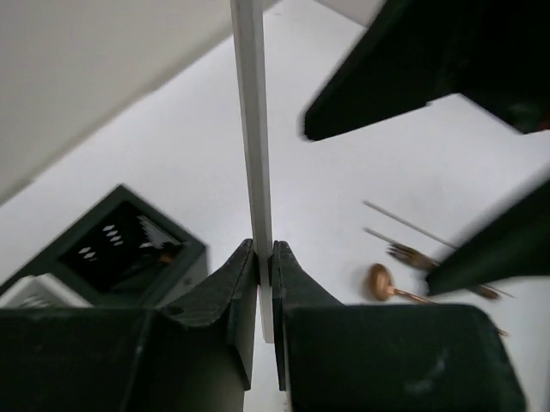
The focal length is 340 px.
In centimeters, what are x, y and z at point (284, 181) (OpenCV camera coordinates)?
(1.1, -4.4, 50.6)

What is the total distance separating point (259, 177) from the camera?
0.307ft

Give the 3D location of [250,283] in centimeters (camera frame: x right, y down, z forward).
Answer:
(-0.8, 2.3, 10.6)

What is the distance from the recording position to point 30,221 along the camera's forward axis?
415 millimetres

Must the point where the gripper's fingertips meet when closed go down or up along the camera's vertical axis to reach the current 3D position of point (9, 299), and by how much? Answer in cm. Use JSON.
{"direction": "down", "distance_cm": 5.2}

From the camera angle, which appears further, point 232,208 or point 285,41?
point 285,41

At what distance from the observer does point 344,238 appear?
0.476 metres

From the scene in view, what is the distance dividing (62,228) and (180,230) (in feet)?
0.702

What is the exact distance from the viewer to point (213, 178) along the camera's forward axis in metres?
0.488

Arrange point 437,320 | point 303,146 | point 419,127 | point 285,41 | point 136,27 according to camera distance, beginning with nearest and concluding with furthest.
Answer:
point 437,320
point 136,27
point 303,146
point 419,127
point 285,41

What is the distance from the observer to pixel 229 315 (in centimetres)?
7.1

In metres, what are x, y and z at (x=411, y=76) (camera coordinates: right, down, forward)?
(0.053, -0.053, 0.131)

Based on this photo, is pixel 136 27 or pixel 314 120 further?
pixel 136 27

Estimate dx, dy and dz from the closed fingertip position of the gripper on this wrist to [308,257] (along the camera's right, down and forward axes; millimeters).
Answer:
(48, 46, 305)

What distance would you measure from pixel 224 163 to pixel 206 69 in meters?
0.203

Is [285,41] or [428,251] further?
[285,41]

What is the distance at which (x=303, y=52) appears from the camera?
65.6cm

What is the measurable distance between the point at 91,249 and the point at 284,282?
0.274 metres

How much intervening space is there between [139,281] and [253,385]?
17.4 centimetres

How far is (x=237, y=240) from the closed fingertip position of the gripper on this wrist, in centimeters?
30.4

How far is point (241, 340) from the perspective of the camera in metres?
0.082

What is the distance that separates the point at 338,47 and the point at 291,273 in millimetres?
690

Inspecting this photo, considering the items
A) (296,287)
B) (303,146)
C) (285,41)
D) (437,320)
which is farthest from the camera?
(285,41)

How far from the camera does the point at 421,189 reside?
1.775 feet

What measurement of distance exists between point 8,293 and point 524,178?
0.741 metres

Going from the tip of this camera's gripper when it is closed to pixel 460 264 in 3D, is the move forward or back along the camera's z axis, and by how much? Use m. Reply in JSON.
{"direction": "back", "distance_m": 0.071}

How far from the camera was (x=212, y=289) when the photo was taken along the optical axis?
0.296ft
